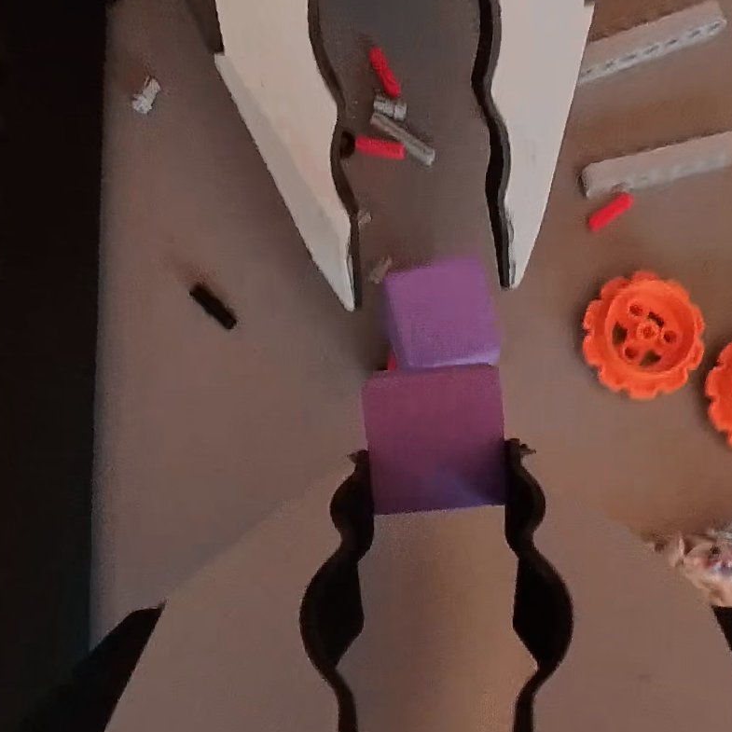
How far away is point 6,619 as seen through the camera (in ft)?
0.691

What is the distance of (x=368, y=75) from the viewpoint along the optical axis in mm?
274

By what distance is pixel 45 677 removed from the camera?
20.9 centimetres

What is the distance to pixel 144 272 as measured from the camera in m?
0.258

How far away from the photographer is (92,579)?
0.769 feet

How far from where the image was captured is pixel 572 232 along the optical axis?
10.29 inches

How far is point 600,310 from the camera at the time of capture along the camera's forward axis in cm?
24.3
